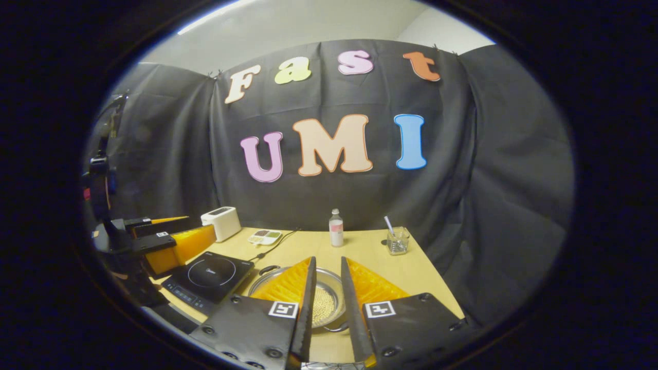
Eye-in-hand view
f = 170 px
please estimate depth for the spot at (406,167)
about 75.7 centimeters

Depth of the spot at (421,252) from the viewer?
about 58.8 centimeters

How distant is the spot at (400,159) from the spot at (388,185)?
about 16.7 centimeters

